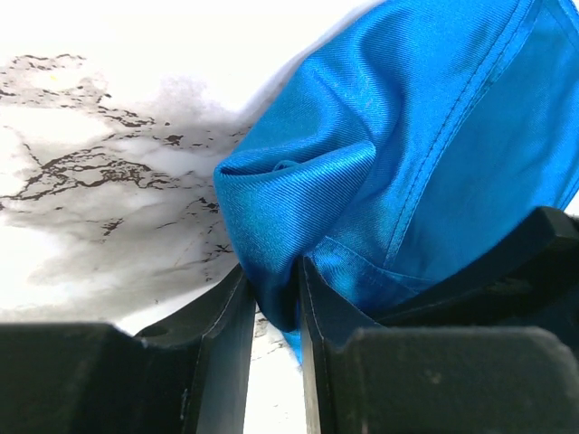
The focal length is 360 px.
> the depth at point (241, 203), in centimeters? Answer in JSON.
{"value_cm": 12.1}
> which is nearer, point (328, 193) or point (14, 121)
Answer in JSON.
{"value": "point (14, 121)"}
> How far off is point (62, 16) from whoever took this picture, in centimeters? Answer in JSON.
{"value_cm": 8.9}
